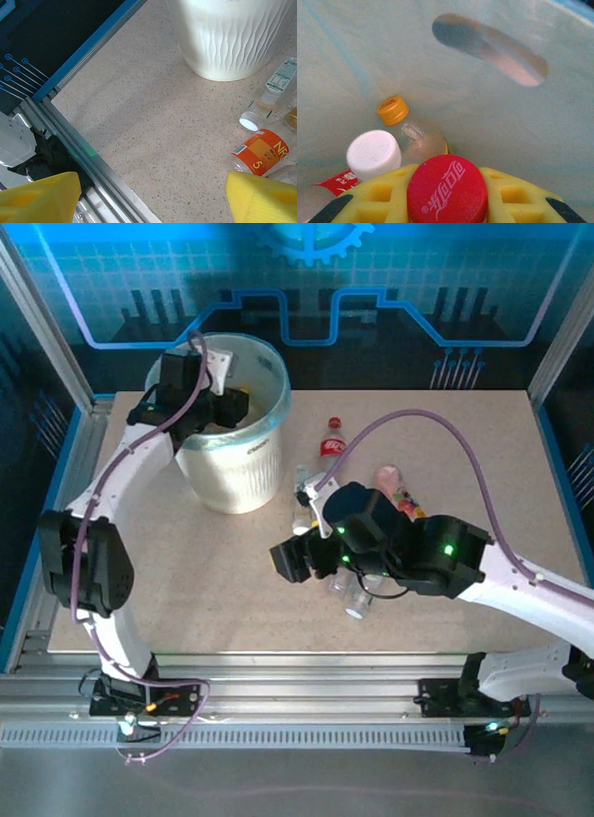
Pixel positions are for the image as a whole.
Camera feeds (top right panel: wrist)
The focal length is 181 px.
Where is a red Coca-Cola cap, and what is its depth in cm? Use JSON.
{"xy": [447, 190], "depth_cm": 6.2}
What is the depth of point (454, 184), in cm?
6.5
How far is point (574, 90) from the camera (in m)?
0.104
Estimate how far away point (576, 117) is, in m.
0.111
